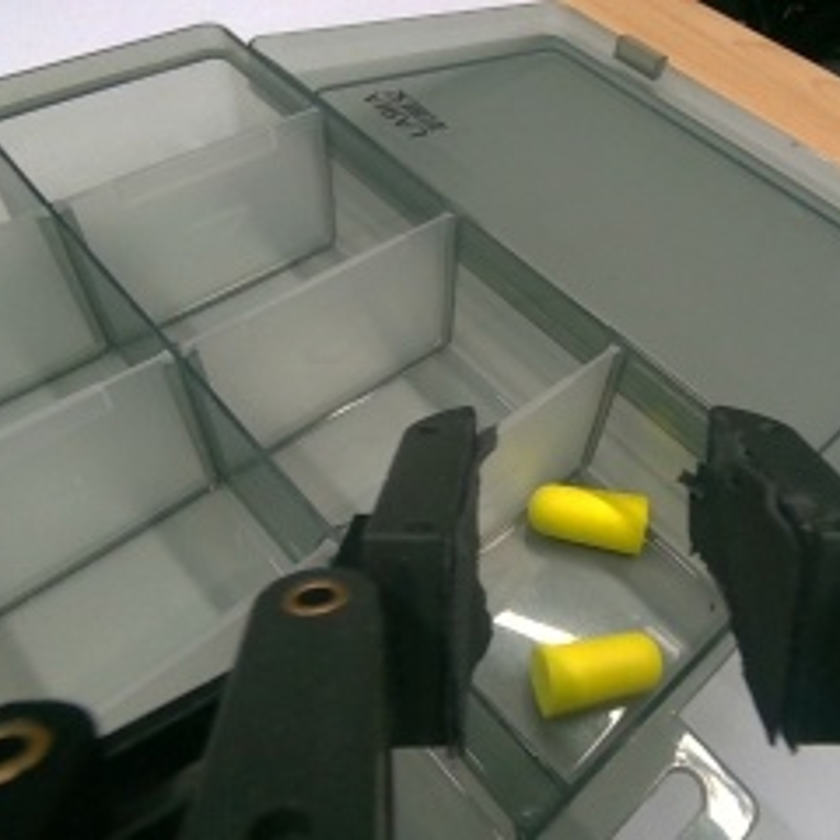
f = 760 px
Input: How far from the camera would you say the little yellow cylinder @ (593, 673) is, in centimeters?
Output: 13.2 cm
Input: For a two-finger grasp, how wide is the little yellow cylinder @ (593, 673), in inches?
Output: 0.4 in
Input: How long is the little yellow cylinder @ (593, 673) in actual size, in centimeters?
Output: 2.3 cm
